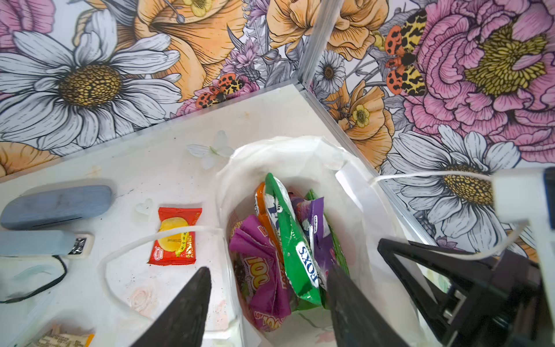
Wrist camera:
So how far away from us is the surface at (159, 179) in this picture?
1. 16 centimetres
2. 26 centimetres
3. 9 centimetres
4. 44 centimetres
=> 4
Compute the depth difference, the surface at (74, 139) minus the surface at (106, 319).
1. 5 centimetres
2. 10 centimetres
3. 2 centimetres
=> 2
how about the surface at (373, 209), is it farther than 47 centimetres from the camera
1. Yes
2. No
=> 2
What is the distance between the camera and the surface at (363, 168)?
1. 42 centimetres
2. 22 centimetres
=> 2
How far from the camera would you say the surface at (313, 24) is?
1. 56 centimetres
2. 6 centimetres
3. 27 centimetres
4. 13 centimetres
=> 1
